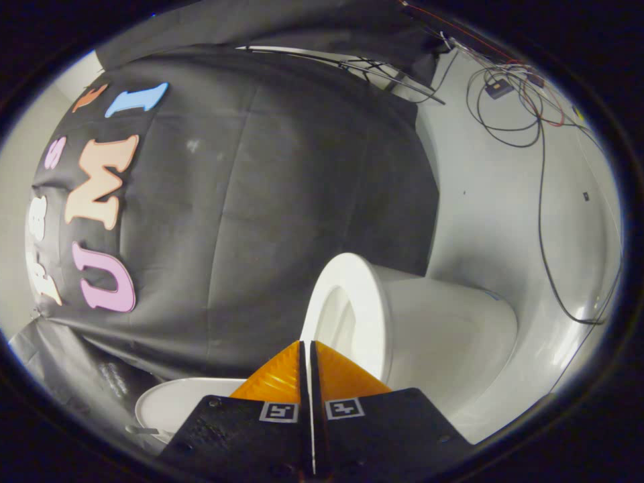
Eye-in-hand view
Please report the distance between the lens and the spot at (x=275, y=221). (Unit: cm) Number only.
55.4
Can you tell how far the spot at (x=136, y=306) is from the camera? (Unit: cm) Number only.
54.5
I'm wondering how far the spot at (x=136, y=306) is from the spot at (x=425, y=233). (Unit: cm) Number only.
106.3
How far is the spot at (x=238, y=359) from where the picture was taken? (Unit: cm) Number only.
62.7
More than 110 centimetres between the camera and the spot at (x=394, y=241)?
no
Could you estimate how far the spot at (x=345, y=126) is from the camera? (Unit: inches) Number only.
21.0
